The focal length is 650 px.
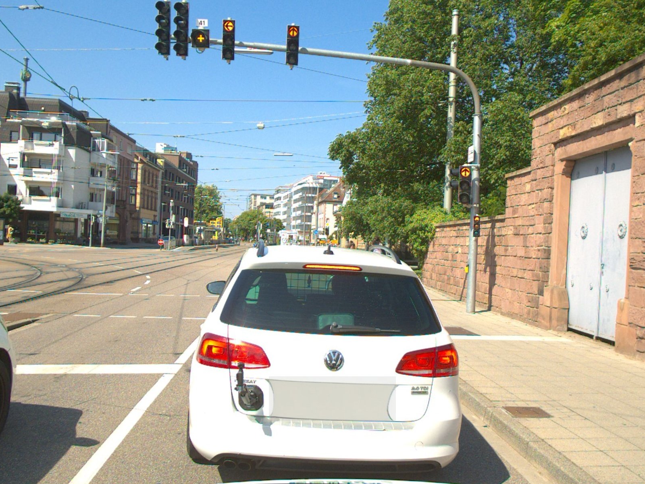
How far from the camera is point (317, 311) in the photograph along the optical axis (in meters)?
3.69

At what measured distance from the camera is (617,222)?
10112 millimetres

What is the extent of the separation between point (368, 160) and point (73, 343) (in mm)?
22043

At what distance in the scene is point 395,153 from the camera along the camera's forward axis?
26.0 meters

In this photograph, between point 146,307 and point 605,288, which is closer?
point 605,288

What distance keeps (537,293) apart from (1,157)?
6885cm

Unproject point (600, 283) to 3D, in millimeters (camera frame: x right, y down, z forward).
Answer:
(4449, 635, 10563)

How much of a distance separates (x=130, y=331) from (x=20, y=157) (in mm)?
64854

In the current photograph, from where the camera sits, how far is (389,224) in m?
39.4

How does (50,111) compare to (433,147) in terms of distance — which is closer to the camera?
(433,147)

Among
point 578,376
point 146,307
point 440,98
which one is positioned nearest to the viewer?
point 578,376

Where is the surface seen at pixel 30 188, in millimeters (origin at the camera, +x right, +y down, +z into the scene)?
(-31368, -5467, 69108)

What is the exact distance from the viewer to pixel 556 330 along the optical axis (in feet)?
37.5

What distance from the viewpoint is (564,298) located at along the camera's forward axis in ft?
37.9

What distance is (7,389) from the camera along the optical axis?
4841mm

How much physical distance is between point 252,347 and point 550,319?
30.4 ft

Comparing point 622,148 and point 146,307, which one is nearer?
point 622,148

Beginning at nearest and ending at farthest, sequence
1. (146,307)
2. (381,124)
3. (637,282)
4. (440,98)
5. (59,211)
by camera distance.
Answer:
(637,282) → (146,307) → (381,124) → (440,98) → (59,211)

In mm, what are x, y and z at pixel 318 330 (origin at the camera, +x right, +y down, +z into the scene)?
(-22, 469, 3611)

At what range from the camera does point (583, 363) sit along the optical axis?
8037mm

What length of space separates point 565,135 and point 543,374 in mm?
5472

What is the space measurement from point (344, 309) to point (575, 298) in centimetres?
875

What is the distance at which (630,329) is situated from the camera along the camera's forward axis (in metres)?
9.05
